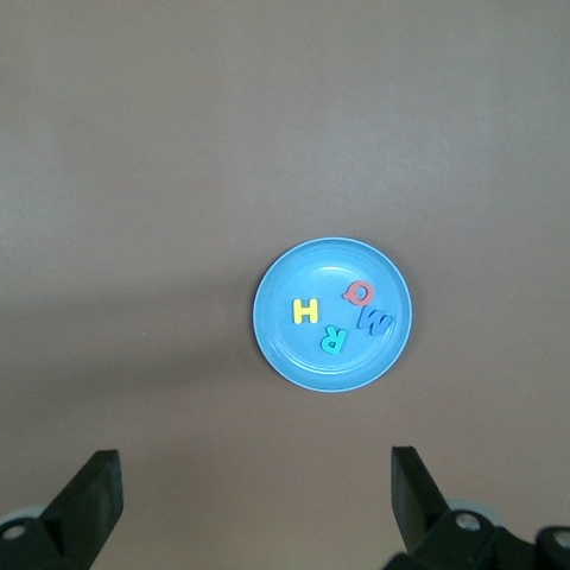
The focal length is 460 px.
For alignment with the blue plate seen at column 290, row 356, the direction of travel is right.
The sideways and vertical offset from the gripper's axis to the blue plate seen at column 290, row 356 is 1.8 cm to the right and 8.0 cm down.
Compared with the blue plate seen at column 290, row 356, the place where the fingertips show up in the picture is lower.
